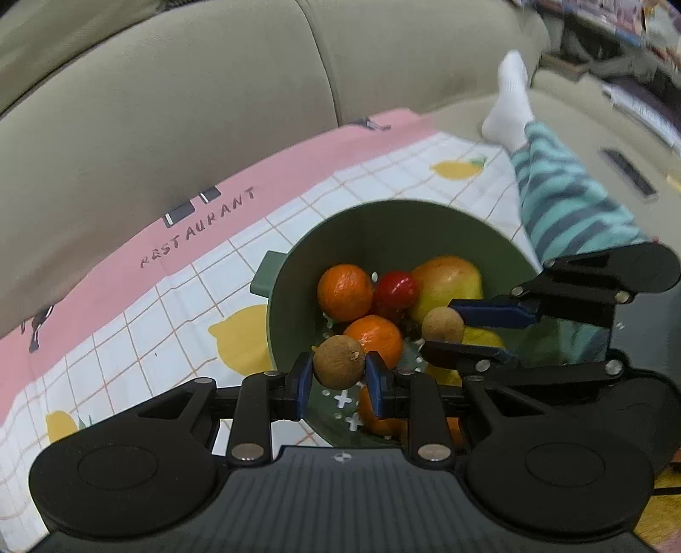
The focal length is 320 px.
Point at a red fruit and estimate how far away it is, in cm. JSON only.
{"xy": [395, 289], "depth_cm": 22.3}
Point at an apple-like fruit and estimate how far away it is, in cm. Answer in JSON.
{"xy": [446, 278], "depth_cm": 22.3}
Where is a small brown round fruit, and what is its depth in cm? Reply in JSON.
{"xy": [339, 361], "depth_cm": 14.4}
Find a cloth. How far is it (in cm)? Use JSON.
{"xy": [170, 306], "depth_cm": 27.8}
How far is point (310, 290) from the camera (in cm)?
23.1
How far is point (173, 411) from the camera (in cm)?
7.9
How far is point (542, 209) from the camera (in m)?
0.29
